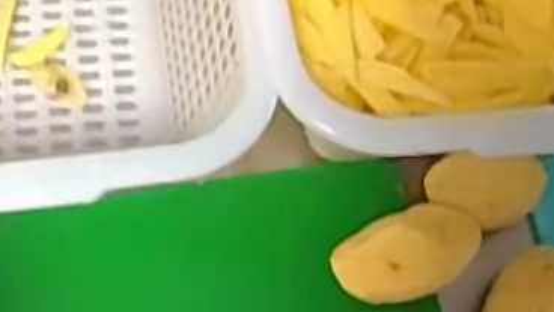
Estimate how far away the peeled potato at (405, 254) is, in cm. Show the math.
Edges: (337, 282), (480, 227)
True size ~ 8.6 cm
Apparent size = sqrt((480 - 337)**2 + (282 - 227)**2) = 153 px
Focal length ~ 980 px
Distance = focal length * true size / apparent size = 980 * 8.6 / 153 = 55.1 cm
